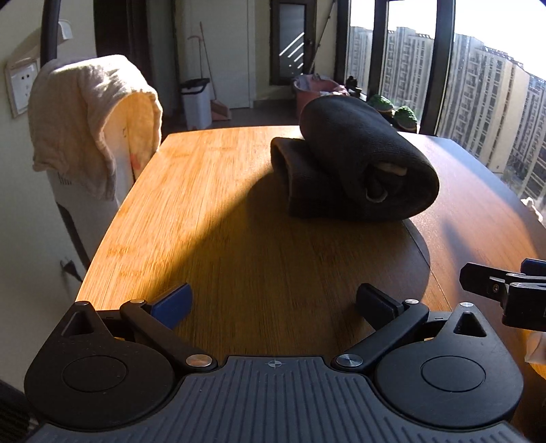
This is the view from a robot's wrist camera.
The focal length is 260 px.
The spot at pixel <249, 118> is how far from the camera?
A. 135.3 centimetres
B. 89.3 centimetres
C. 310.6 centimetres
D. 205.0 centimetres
D
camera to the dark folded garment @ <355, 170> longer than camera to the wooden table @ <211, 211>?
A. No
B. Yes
A
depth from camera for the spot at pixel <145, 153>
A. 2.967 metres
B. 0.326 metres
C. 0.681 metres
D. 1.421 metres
B
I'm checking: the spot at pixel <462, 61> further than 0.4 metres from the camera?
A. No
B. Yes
B
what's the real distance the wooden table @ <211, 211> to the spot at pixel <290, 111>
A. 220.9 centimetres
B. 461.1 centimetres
A
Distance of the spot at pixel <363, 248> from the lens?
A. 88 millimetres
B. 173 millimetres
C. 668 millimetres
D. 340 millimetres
B
